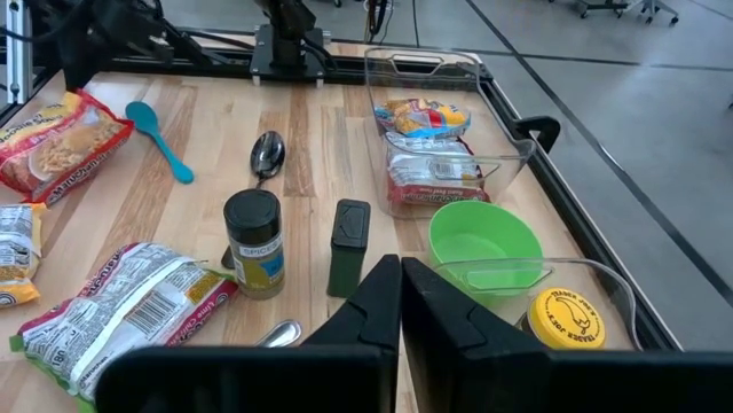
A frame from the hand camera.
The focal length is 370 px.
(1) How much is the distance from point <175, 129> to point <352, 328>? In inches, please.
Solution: 21.6 in
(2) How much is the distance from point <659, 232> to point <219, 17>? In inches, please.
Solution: 131.0 in
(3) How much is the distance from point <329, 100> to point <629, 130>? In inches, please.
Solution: 107.1 in
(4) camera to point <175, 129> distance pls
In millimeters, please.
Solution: 524 mm
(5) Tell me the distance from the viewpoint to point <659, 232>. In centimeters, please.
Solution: 184.9 cm
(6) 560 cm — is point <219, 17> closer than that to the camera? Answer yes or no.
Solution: yes
